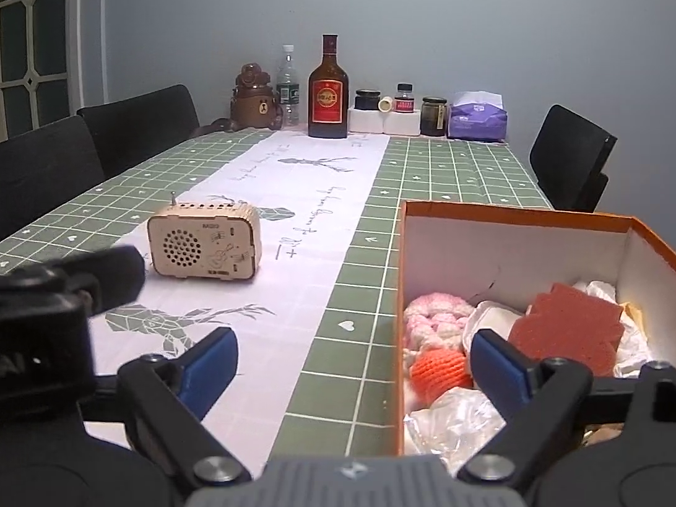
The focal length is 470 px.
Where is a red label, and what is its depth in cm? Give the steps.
Position in the image: (326, 91)
Opposite edges: (327, 79), (327, 122)
Size in the image = 122 − 79 = 43 px
Actual size ≈ 10.5 cm
Distance = focal length × actual size / size in the image = 470 × 10.5 / 43 = 114.8 cm
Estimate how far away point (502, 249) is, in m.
0.387
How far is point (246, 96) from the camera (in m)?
1.182
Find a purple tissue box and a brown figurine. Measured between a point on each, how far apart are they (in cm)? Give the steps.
Purple tissue box: pixel (471, 121), depth ≈ 113.5 cm
Brown figurine: pixel (254, 99), depth ≈ 118.6 cm
Offset in the image plane ≈ 56.3 cm
Depth offset = 118.6 − 113.5 = 5.1 cm
Total distance = √(offset in the image plane² + depth offset²) = √(56.3² + 5.1²) = 56.5 cm
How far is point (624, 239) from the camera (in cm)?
36.9
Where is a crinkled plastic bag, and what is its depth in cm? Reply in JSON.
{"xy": [460, 420], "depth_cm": 22.6}
